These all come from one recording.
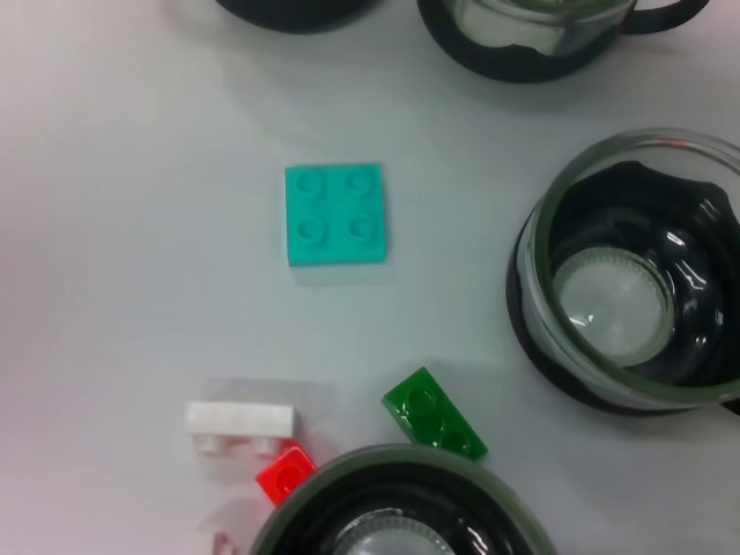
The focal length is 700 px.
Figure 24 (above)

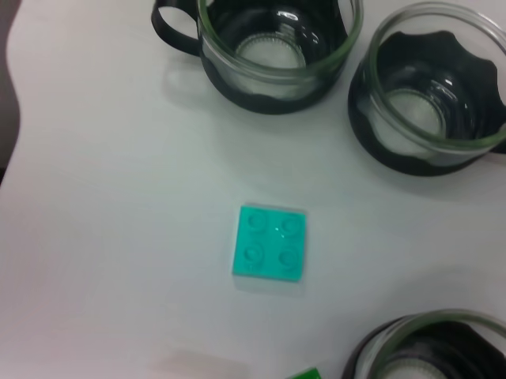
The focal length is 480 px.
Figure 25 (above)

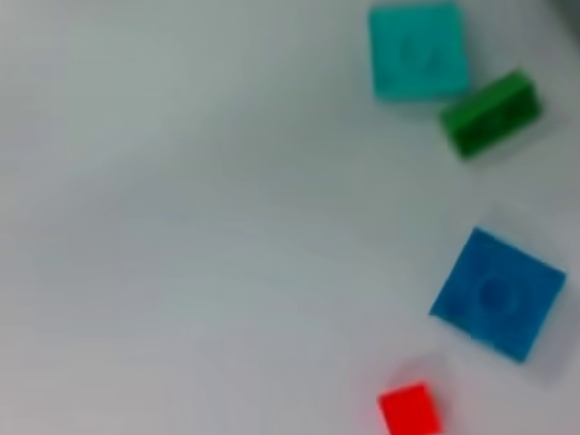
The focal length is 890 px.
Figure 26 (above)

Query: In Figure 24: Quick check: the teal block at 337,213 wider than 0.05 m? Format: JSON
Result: {"estimate": false}
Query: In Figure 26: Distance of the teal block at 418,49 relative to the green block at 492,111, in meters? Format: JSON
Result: {"estimate_m": 0.033}
